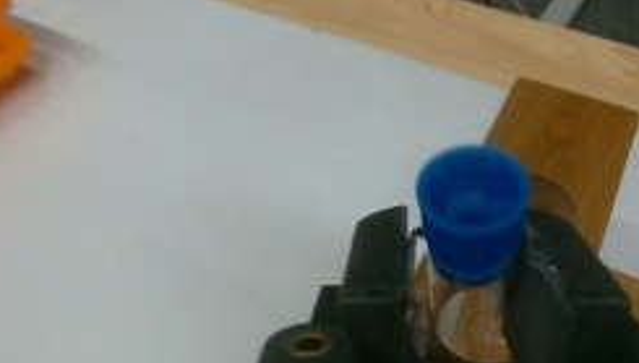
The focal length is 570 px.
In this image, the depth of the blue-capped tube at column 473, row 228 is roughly 8 cm.
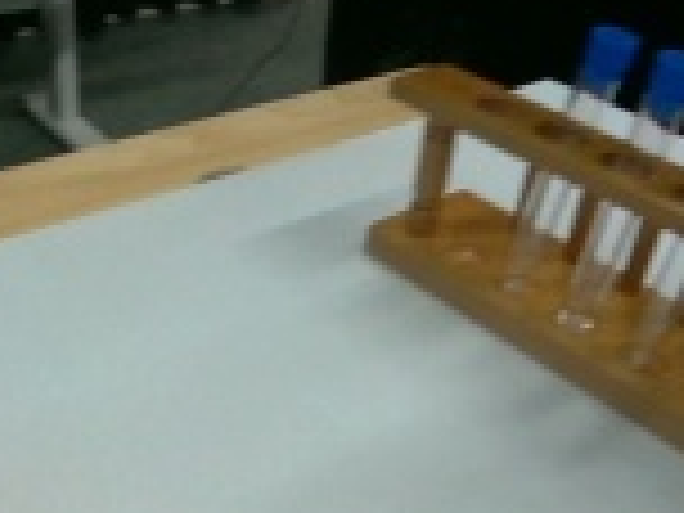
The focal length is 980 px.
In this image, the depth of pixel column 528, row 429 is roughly 36 cm.
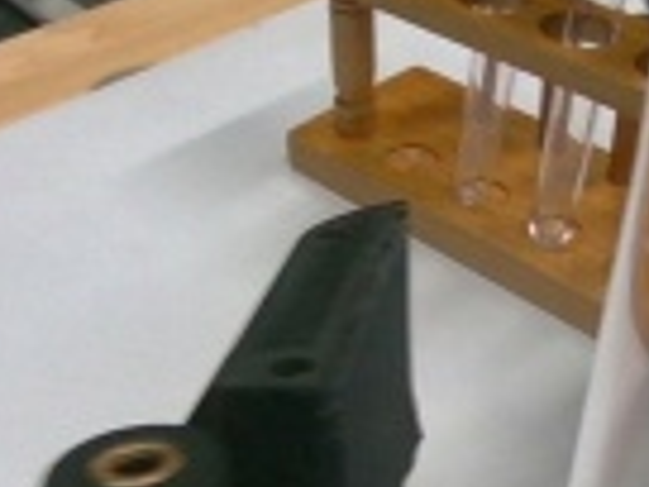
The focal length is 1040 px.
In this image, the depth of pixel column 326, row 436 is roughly 8 cm.
